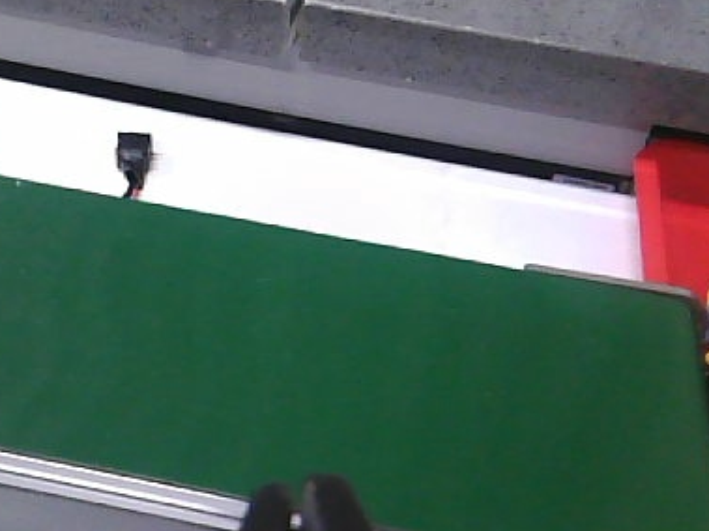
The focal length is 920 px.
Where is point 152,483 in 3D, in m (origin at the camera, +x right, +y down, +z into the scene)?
(-0.072, 0.078, 0.323)

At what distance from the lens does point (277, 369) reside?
367 mm

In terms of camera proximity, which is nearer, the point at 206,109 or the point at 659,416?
the point at 659,416

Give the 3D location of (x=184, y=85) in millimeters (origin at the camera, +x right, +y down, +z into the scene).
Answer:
(-112, -118, 605)

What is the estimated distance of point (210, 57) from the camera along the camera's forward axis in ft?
1.92

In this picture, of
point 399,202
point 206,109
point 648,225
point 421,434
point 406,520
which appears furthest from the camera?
point 206,109

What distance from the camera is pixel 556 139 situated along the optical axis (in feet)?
1.92

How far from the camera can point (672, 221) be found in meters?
0.58

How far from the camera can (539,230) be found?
56.0 cm

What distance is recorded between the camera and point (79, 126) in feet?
1.92

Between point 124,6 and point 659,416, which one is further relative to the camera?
point 124,6

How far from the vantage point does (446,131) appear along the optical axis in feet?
1.95

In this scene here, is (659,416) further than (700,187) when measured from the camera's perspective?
No

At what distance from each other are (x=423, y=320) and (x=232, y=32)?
0.25 metres

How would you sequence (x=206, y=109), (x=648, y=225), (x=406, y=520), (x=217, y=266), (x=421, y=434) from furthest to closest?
(x=206, y=109) → (x=648, y=225) → (x=217, y=266) → (x=421, y=434) → (x=406, y=520)

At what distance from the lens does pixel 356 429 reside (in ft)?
1.15

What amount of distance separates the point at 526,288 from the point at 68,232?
8.17 inches

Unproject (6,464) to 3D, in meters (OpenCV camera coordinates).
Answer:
(-0.126, 0.072, 0.326)

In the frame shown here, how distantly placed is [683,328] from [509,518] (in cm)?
13.4

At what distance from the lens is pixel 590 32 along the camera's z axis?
0.55 metres

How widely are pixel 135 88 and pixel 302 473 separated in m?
0.36

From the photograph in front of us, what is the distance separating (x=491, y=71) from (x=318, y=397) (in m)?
0.27

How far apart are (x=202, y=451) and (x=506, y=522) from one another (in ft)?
0.37
